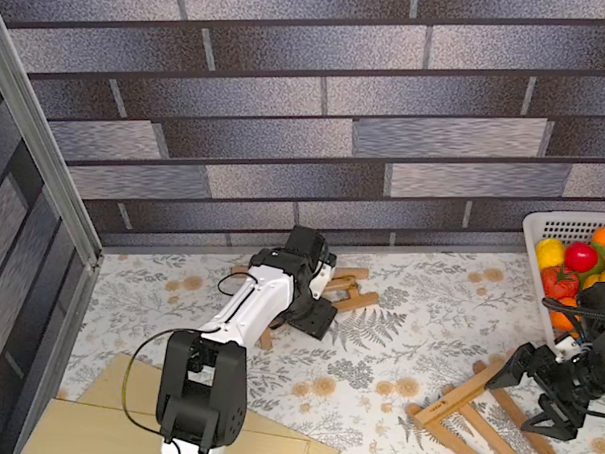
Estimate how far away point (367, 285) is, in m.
1.179
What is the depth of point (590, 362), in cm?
71.5
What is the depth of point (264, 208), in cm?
120.1
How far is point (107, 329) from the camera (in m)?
1.109
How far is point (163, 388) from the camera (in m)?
0.684
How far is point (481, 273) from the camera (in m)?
1.201
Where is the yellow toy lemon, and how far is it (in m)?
(549, 254), 1.140 m
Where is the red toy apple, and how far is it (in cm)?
(581, 257), 109.0 cm
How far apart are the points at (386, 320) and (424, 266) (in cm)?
16.7
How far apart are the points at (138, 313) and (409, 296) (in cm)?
53.0
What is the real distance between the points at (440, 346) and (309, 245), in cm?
33.0
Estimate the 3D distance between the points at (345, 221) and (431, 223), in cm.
18.4
